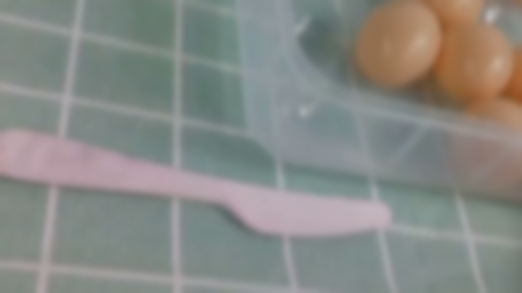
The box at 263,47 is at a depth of 35.1 cm.
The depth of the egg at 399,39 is 39.6 cm.
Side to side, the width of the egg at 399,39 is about 4.8 cm.
